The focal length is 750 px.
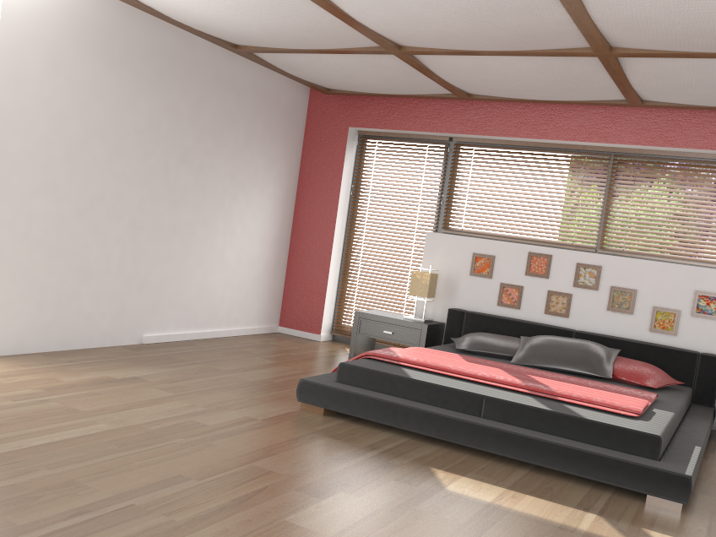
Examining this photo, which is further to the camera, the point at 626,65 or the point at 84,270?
the point at 84,270

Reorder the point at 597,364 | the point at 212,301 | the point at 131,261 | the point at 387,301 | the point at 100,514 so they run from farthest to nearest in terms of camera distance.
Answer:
the point at 387,301, the point at 212,301, the point at 131,261, the point at 597,364, the point at 100,514

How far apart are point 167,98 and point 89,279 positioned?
4.99 feet

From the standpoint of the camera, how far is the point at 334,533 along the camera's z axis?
269 centimetres

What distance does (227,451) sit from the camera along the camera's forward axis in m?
3.47

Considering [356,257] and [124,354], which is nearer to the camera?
[124,354]

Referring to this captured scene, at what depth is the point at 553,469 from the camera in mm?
3910

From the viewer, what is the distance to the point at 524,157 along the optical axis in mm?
6624

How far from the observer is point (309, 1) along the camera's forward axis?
4349 millimetres

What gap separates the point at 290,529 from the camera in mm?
2665

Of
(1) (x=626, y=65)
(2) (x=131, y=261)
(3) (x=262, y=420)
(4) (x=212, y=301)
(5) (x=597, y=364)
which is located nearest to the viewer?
(3) (x=262, y=420)

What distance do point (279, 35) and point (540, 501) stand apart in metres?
3.37

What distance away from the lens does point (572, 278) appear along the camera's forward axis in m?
6.12

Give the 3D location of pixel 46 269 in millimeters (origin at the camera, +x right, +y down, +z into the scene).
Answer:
(-2080, 10, 5020)

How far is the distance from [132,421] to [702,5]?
3.35 metres

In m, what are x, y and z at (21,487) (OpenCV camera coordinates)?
(-1.23, 0.80, 2.72)

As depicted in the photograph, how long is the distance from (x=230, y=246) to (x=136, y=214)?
47.2 inches

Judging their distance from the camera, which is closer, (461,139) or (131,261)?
(131,261)

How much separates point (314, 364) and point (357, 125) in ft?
8.11

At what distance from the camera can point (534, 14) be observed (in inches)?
156

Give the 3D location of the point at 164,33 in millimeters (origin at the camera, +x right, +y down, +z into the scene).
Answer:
(-1451, -1759, 5663)

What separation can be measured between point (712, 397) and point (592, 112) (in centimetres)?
244

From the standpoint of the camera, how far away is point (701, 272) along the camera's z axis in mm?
5672
